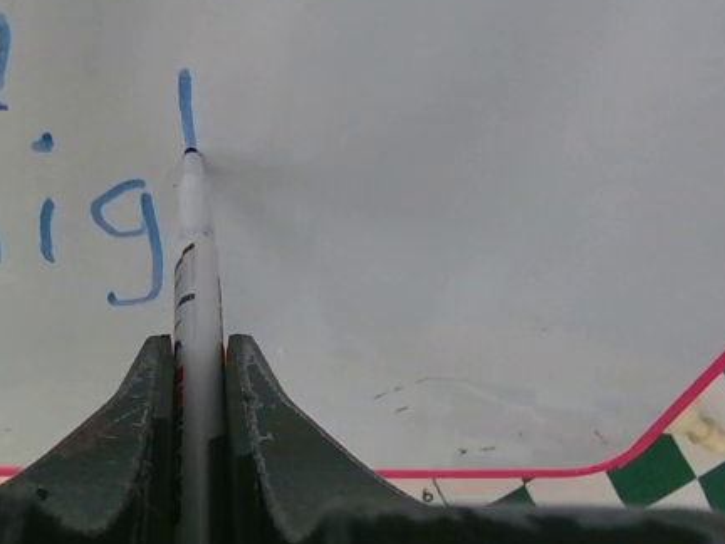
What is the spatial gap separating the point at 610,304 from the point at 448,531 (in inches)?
9.08

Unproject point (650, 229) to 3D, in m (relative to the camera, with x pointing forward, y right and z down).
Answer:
(0.227, 0.081, -0.013)

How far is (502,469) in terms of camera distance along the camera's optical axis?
1.077 feet

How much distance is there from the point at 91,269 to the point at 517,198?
0.401 feet

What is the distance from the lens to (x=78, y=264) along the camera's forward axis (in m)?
0.201

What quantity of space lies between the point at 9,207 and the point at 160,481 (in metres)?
0.137

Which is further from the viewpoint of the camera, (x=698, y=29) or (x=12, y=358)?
(x=12, y=358)

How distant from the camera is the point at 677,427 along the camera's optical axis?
1.199ft

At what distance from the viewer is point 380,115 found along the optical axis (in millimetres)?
180

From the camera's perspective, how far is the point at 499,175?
20.1 centimetres

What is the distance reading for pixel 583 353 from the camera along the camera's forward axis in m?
0.272

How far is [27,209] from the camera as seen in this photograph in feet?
0.598

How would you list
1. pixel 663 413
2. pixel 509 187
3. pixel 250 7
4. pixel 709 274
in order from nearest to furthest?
pixel 250 7, pixel 509 187, pixel 709 274, pixel 663 413

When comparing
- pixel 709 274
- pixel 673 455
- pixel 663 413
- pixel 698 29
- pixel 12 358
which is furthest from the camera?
pixel 673 455

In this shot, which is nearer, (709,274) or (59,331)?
(59,331)

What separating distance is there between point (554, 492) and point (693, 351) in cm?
10.7

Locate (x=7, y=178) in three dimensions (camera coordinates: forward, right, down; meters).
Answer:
(0.174, -0.092, -0.024)

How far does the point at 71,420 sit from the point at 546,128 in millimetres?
190

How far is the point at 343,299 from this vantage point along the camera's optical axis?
23.1cm

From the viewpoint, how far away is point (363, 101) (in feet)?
0.577

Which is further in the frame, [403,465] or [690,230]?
[403,465]

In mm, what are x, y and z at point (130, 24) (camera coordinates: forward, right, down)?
(150, -50, -54)
